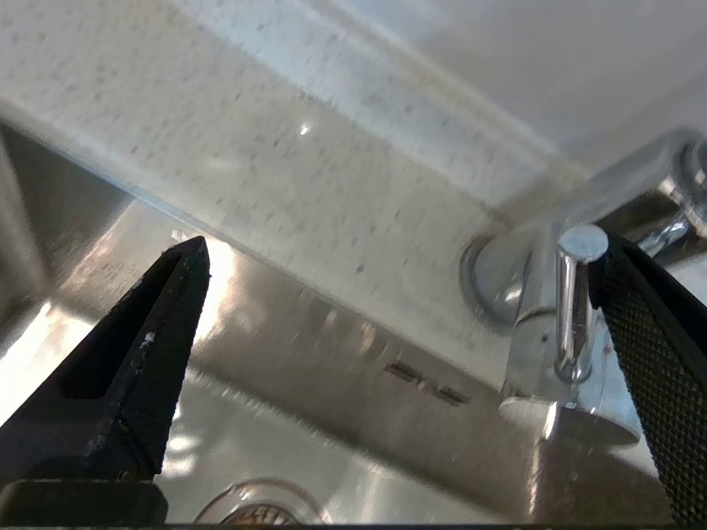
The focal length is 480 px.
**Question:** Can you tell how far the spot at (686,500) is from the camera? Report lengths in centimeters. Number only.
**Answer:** 7.7

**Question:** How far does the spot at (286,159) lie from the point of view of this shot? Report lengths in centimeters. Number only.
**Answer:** 21.8

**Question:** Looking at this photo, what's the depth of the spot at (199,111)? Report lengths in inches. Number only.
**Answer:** 8.2

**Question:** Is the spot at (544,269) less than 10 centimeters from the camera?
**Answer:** No

